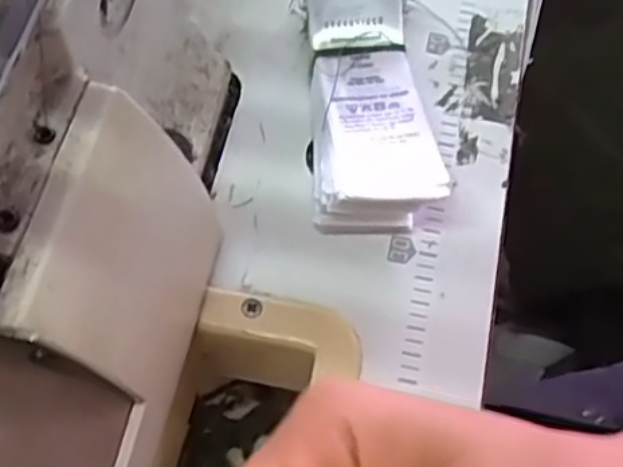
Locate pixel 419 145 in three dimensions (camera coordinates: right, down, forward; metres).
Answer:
(0.040, -0.033, 0.291)

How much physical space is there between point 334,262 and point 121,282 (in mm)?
103

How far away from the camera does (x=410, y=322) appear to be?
29.0cm

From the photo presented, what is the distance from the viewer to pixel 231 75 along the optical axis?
1.092 feet

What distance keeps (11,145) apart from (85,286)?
0.041 m

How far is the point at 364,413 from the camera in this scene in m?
0.179

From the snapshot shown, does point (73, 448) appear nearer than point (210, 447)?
Yes

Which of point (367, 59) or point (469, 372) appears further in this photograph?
point (367, 59)

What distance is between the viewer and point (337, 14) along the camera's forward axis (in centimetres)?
31.0

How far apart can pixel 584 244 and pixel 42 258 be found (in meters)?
0.530

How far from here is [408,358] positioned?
0.285 meters

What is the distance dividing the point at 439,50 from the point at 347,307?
0.413 ft

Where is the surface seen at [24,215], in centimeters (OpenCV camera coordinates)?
(-7.1, -0.5, 19.9)

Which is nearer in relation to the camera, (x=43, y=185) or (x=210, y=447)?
(x=43, y=185)

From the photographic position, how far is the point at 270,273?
0.299m

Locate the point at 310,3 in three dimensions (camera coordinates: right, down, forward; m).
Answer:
(0.000, -0.091, 0.308)

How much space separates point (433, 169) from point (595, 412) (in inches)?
9.23

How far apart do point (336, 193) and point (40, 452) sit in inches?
4.92

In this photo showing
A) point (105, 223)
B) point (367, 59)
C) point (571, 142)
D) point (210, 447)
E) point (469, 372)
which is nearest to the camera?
point (105, 223)

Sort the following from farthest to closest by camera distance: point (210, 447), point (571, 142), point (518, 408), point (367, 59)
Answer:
point (571, 142) → point (518, 408) → point (210, 447) → point (367, 59)

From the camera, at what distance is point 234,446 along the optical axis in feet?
1.218

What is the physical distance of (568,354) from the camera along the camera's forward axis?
1.018 metres

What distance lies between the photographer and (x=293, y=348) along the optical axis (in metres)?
0.289
